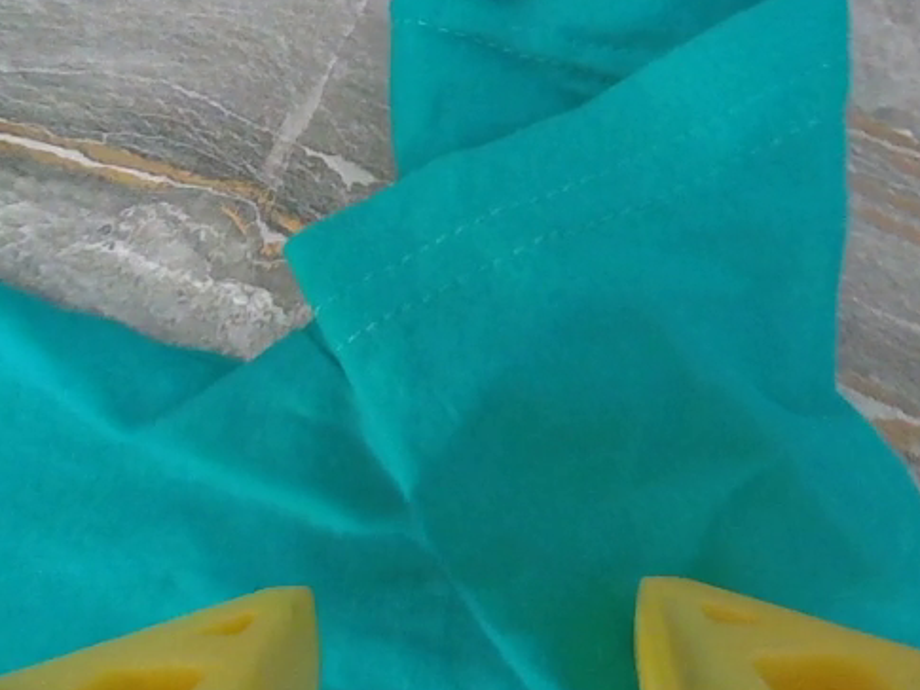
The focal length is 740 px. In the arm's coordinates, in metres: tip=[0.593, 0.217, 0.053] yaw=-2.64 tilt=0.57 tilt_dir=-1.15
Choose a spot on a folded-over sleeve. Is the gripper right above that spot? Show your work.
Folded-over sleeve: at (619, 165)
Going straight down, the gripper lands at: (471, 588)
Error right in the image ≈ 0.023 m
Error up in the image ≈ 0.063 m
Image right, in the arm's axes = (cos(yaw), sin(yaw)) = (cos(-2.64), sin(-2.64)) = (-0.877, -0.481)
Image up, in the arm's axes = (-sin(yaw), cos(yaw)) = (0.481, -0.877)
Move = error right · image right + error up · image up = 0.023 · (-0.877, -0.481) + 0.063 · (0.481, -0.877) = (0.010, -0.066) m
New position = tip + move = (0.593, 0.217) + (0.010, -0.066) = (0.603, 0.151) m
Distance to move = √(0.010² + (-0.066)²) = 0.067 m
Lined up (within 0.02 m)? 0.067 ≥ 0.02, so no
